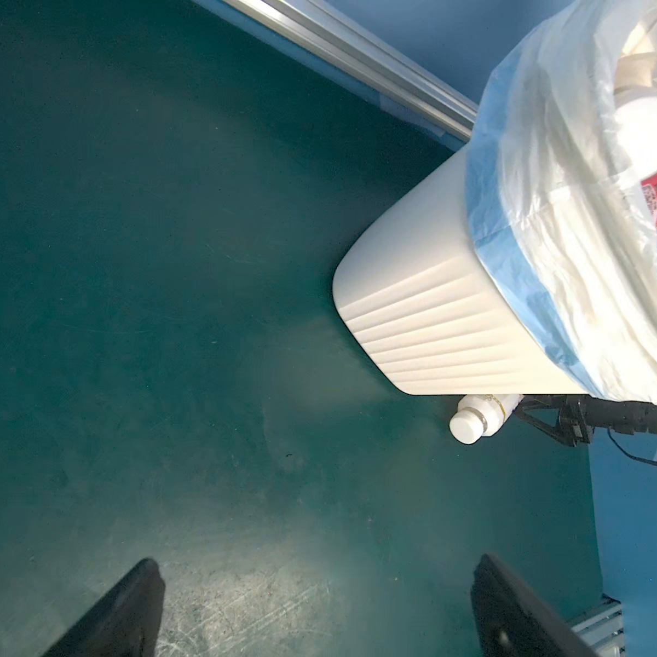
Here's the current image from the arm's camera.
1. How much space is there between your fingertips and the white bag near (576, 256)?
About 21.7 cm
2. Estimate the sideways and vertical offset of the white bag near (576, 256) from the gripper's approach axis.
Right: 15.1 cm, then up: 3.4 cm
